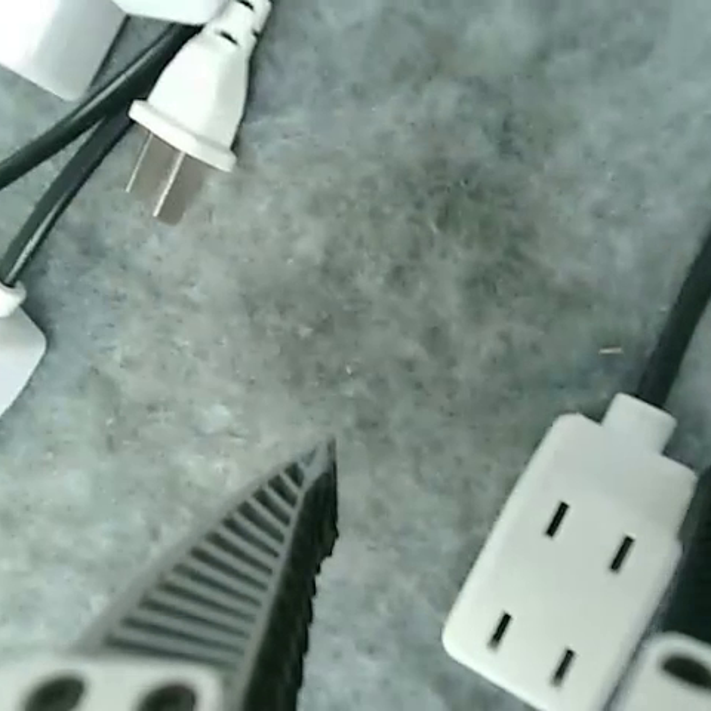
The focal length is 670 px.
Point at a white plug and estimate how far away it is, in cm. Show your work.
Position in the image: (191, 114)
Opposite edges: (150, 96), (241, 116)
Size in pixels = sqrt((241 - 150)**2 + (116 - 96)**2) = 93 px
Physical size ~ 2.0 cm
Depth = focal length * physical size / size in pixels = 670 * 2.0 / 93 = 14.4 cm
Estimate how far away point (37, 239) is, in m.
0.147
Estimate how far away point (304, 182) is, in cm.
14.2
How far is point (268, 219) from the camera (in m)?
0.144
